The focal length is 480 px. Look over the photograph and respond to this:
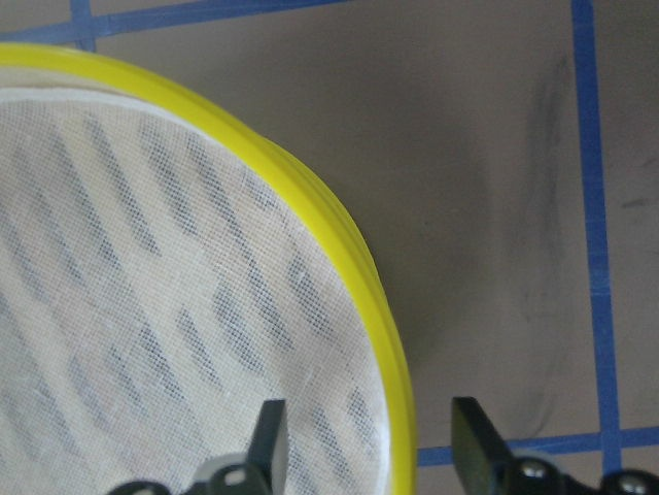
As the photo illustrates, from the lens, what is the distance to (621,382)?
0.783ft

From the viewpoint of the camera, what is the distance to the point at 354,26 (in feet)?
0.748

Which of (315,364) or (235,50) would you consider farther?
(235,50)

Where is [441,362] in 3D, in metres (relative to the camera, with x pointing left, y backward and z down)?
(-0.054, -0.242, 0.060)

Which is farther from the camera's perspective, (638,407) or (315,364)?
(638,407)

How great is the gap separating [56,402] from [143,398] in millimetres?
31

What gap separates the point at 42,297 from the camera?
0.515ft

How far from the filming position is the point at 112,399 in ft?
0.524

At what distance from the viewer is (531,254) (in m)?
0.235

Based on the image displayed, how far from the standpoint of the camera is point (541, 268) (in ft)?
0.771

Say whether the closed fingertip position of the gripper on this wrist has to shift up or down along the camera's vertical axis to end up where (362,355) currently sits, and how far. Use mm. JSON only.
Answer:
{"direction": "up", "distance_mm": 25}

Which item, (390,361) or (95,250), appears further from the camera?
(95,250)

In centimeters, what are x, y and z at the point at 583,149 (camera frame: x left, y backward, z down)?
(-11.9, -22.9, -4.6)

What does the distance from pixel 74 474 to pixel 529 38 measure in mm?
261

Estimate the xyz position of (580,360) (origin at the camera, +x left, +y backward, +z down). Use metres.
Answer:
(-0.123, -0.239, 0.058)

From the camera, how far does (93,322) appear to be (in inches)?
6.19

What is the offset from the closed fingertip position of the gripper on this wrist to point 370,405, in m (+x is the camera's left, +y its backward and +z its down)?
(0.000, 0.010, -0.009)

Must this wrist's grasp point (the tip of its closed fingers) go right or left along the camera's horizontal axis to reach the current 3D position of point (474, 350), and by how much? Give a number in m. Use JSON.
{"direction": "right", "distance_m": 0.059}

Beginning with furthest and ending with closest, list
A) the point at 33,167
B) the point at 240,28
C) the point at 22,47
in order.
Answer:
the point at 240,28 > the point at 33,167 > the point at 22,47

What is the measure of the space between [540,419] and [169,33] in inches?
10.53

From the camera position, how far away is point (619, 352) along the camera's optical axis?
23.7cm

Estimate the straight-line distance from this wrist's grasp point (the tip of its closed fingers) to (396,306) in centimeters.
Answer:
8.8

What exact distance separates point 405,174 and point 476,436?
136 mm

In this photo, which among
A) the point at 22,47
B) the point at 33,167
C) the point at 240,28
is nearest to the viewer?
the point at 22,47

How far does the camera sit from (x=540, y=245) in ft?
0.768

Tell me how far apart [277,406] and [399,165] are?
13.3 centimetres

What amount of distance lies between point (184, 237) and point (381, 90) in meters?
0.128
